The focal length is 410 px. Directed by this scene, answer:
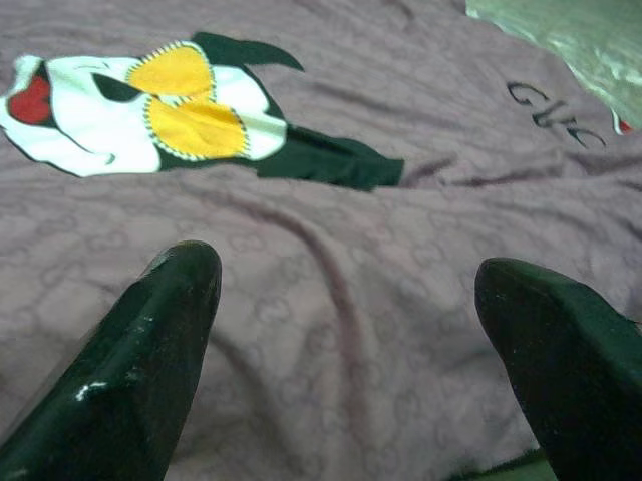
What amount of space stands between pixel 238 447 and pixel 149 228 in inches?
4.04

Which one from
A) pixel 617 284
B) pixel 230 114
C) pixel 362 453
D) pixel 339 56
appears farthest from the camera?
pixel 339 56

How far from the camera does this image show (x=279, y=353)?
168 millimetres

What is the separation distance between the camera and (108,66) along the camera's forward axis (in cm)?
31.3

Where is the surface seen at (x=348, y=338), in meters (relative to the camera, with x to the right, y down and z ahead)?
(0.011, 0.042, 0.175)

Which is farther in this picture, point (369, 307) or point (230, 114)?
point (230, 114)

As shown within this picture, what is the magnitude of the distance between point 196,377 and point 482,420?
0.454 feet

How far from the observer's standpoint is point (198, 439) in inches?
6.86

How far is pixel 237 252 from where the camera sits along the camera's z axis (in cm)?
17.9

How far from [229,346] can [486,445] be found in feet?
0.38

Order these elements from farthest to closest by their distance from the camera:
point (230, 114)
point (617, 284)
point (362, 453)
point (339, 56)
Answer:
1. point (339, 56)
2. point (230, 114)
3. point (617, 284)
4. point (362, 453)

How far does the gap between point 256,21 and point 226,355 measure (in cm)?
38.9

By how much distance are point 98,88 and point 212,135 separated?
0.286ft

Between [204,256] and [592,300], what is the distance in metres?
0.08

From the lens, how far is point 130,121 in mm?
264

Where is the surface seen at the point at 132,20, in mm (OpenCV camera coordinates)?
(-176, -205, 380)

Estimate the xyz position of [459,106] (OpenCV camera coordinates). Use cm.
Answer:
(12.9, -12.4, 37.8)

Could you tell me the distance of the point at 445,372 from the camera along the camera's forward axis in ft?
0.59

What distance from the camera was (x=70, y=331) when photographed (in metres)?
0.15

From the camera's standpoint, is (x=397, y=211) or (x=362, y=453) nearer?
(x=362, y=453)

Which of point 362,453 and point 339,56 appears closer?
point 362,453

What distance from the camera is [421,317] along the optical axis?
184 millimetres

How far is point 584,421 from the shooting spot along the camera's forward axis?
0.06 metres
